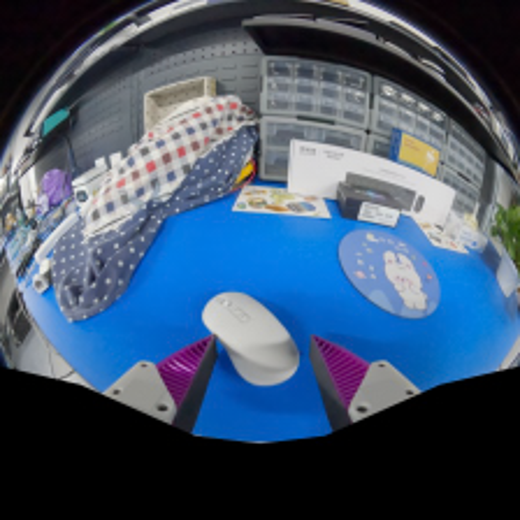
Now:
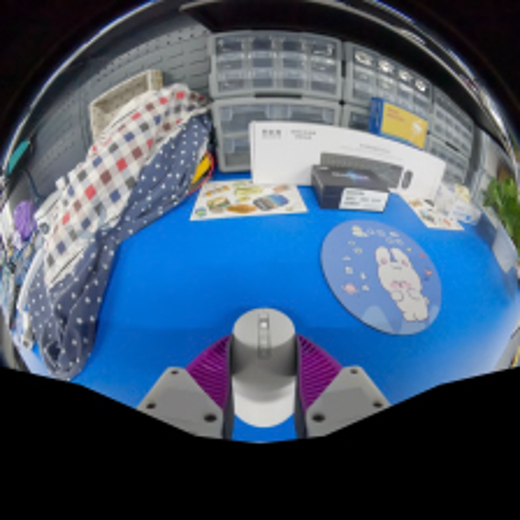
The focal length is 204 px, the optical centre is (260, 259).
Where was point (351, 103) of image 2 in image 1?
[375, 132]
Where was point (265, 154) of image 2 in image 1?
[301, 167]
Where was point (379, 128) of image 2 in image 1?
[397, 156]
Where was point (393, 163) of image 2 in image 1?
[407, 188]
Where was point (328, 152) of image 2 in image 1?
[353, 172]
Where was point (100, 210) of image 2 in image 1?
[156, 184]
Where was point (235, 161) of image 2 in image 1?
[274, 172]
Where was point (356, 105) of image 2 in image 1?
[379, 134]
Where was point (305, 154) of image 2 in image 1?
[333, 172]
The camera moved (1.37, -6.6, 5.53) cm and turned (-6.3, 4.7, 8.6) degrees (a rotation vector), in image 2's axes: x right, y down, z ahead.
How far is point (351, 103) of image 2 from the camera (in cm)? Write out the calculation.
Same point in image 1: (375, 132)
Lens distortion: too large to triangulate
Depth ~ 31.2 cm
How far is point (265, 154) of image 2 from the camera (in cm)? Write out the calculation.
Same point in image 1: (301, 167)
Lens distortion: too large to triangulate
Depth ~ 36.5 cm
